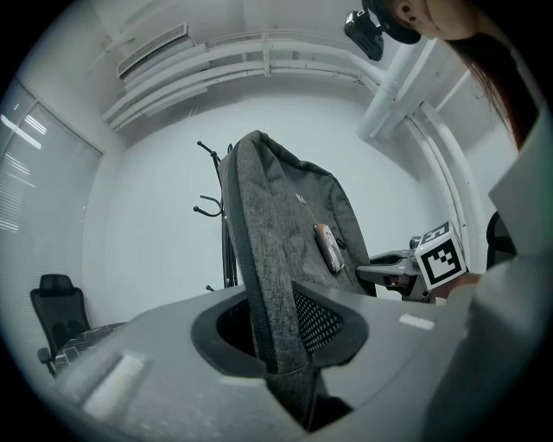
Q1. please estimate depth for the surface at (162,157)
(1) 564 mm (2) 960 mm
A1. 2

Q2. please estimate depth for the surface at (354,159)
(1) 886 mm (2) 1922 mm
A2. 1

Q3. please estimate depth for the surface at (170,249)
(1) 748 mm (2) 1272 mm
A3. 1

Q4. please estimate depth for the surface at (187,192)
(1) 377 mm (2) 1269 mm (3) 565 mm (4) 846 mm
A4. 4

